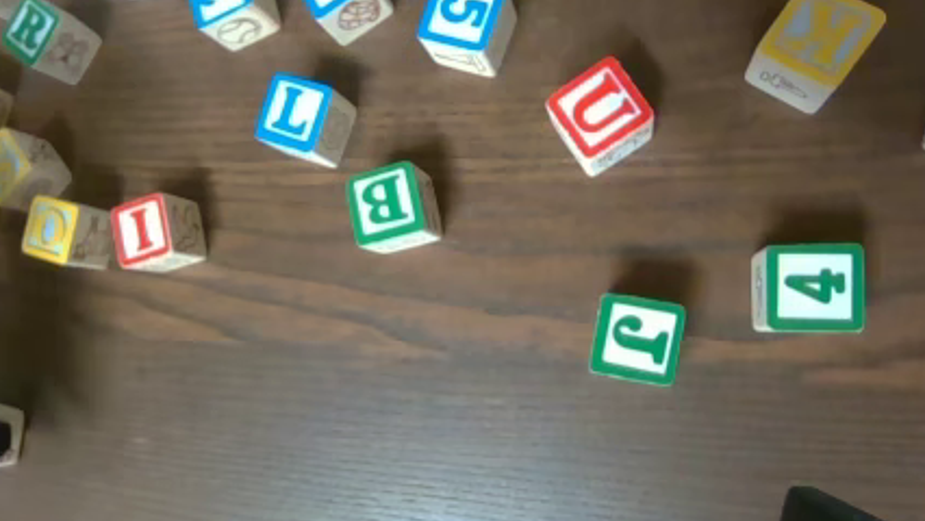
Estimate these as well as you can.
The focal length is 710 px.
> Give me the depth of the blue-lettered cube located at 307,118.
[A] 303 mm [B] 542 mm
A
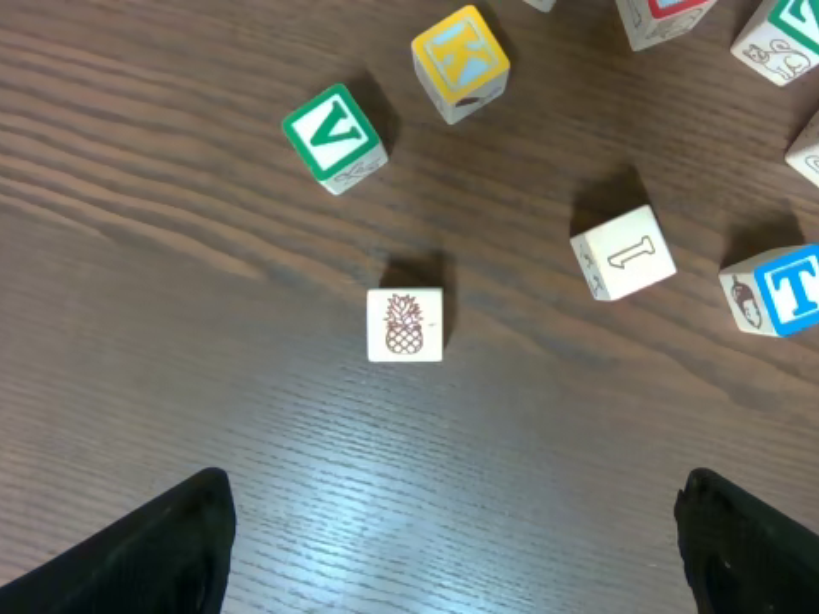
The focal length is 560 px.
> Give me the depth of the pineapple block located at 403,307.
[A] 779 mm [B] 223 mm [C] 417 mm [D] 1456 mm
B
